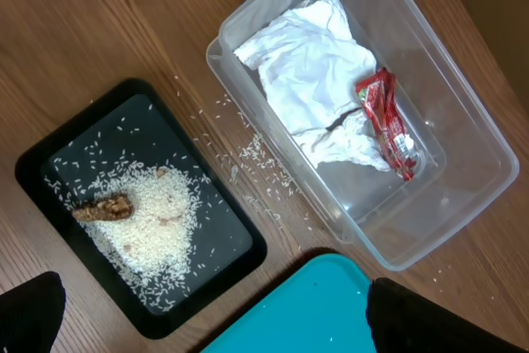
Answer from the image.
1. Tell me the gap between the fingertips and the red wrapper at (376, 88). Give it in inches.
14.7
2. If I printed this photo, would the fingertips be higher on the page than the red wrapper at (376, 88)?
no
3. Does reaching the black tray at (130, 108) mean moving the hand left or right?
left
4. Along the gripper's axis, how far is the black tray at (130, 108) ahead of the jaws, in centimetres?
32.2
